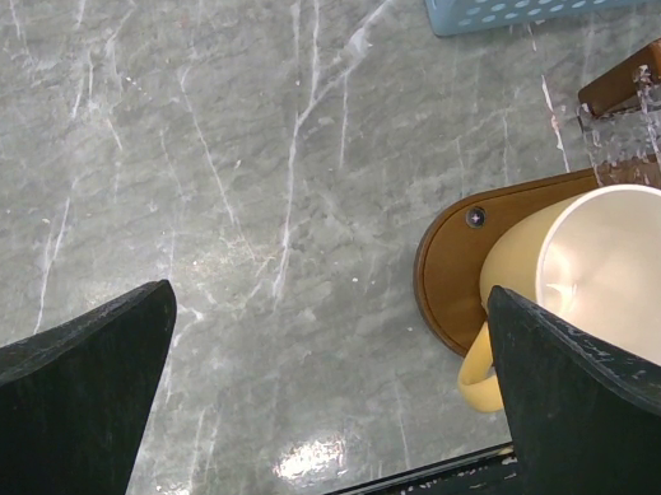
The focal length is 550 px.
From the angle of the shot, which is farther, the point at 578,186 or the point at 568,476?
the point at 578,186

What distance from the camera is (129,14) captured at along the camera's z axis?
335 millimetres

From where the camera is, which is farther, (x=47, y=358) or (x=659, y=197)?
(x=659, y=197)

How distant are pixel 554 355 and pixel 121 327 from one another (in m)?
0.087

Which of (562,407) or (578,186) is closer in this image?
(562,407)

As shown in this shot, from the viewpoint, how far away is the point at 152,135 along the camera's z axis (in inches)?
13.05

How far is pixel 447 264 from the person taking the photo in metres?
0.309

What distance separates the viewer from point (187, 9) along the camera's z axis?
0.338 meters

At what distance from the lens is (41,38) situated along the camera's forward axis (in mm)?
331

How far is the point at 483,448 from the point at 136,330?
267mm

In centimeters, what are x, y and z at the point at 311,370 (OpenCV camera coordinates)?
(-1.1, 7.3, 32.8)

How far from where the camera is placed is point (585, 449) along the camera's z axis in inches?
3.43

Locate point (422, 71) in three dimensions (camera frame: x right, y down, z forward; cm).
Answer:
(5.8, -11.2, 34.4)

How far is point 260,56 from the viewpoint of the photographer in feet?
1.110

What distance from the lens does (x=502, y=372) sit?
0.440 feet

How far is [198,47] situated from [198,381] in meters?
0.201

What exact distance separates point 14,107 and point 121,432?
28.1cm

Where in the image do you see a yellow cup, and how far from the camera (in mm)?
(608,281), 280 mm
